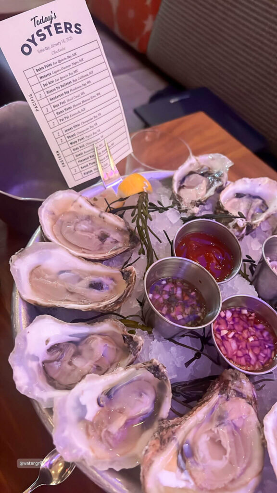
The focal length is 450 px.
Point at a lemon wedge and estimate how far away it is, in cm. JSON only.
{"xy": [133, 185], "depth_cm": 39.1}
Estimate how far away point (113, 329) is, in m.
0.312
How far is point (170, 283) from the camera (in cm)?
34.8
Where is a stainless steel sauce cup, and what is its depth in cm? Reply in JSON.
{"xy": [187, 275], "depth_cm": 35.1}
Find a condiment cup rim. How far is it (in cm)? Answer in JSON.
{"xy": [164, 317], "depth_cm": 31.2}
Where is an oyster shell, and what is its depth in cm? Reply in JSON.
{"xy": [68, 354], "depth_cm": 30.9}
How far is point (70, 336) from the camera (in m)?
0.312
